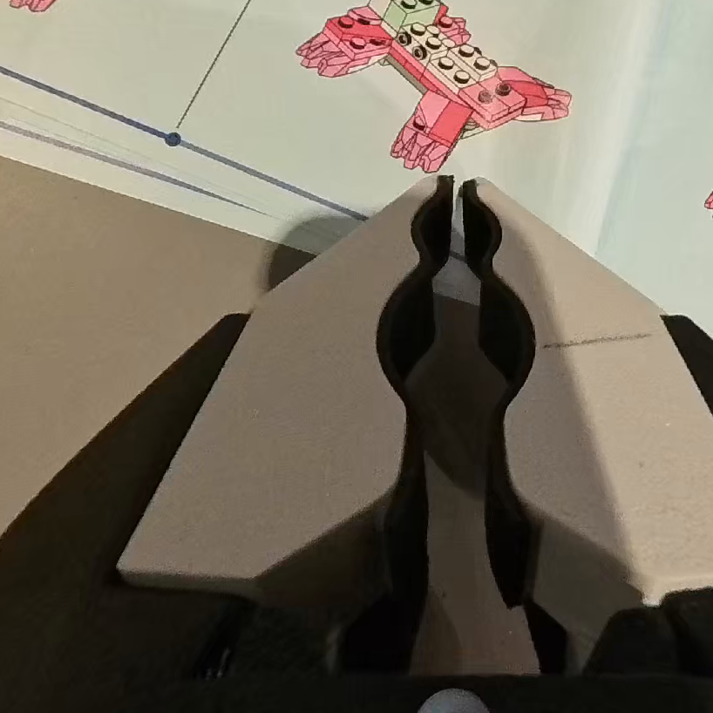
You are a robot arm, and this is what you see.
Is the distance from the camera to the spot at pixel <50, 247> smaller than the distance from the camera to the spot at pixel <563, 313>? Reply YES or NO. NO
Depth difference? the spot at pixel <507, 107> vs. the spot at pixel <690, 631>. 87 mm
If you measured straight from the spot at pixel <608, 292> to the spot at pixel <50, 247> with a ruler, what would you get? 114 mm
